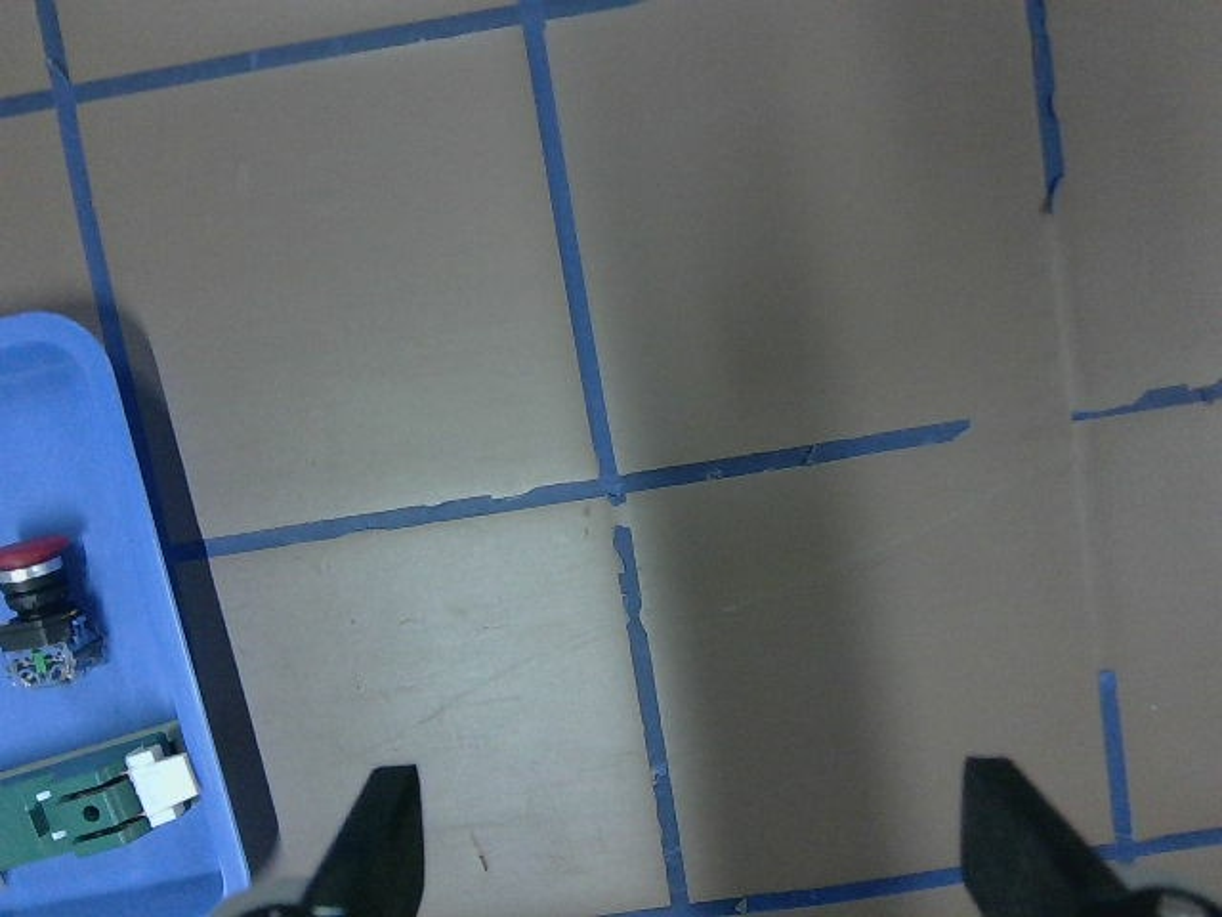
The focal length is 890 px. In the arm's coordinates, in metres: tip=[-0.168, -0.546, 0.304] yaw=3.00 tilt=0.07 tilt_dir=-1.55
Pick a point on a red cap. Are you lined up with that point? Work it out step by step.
Red cap: pixel (31, 553)
Going straight down, the gripper lands at: (651, 543)
Offset right in the picture ≈ -0.308 m
Offset up in the picture ≈ 0.006 m
Picture right, in the arm's axes = (cos(yaw), sin(yaw)) = (cos(3.00), sin(3.00)) = (-0.990, 0.141)
Picture up, in the arm's axes = (-sin(yaw), cos(yaw)) = (-0.141, -0.990)
Move = offset right * picture right + offset up * picture up = -0.308 * (-0.990, 0.141) + 0.006 * (-0.141, -0.990) = (0.304, -0.049) m
New position = tip + move = (-0.168, -0.546) + (0.304, -0.049) = (0.136, -0.595) m
Length of the move = sqrt(0.304^2 + (-0.049)^2) = 0.308 m
Lined up (within 0.02 m)? 0.308 >= 0.02, so no
